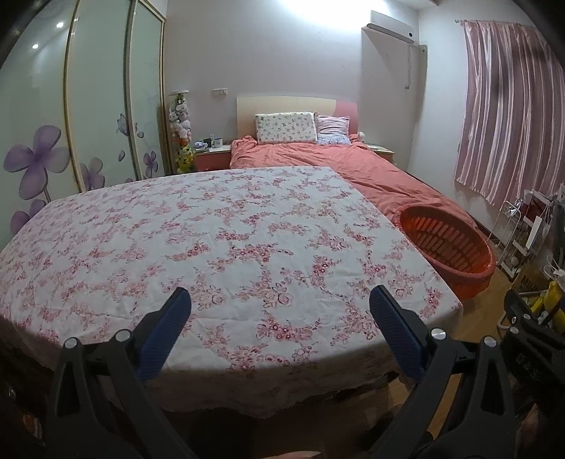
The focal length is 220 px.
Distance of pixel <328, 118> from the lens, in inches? Pixel <328, 118> sits 88.6 in from the camera.
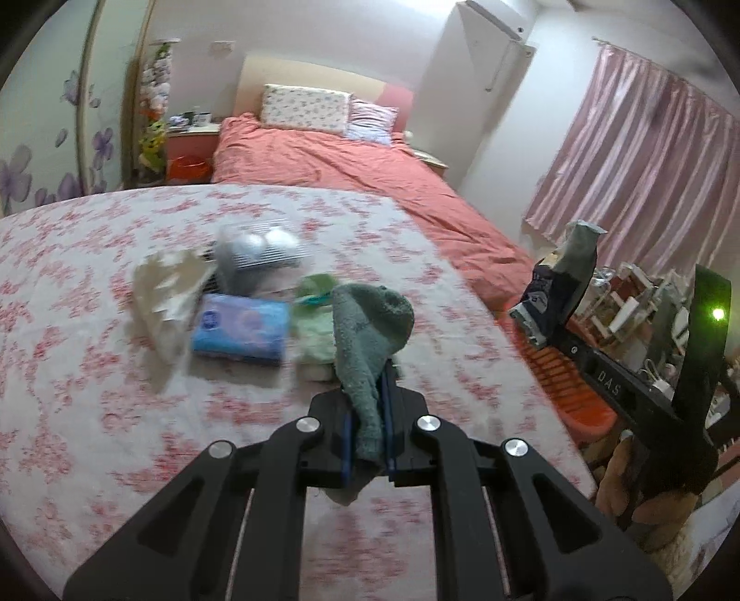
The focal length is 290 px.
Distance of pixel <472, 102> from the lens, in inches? Pixel <472, 102> sits 89.7 in from the camera.
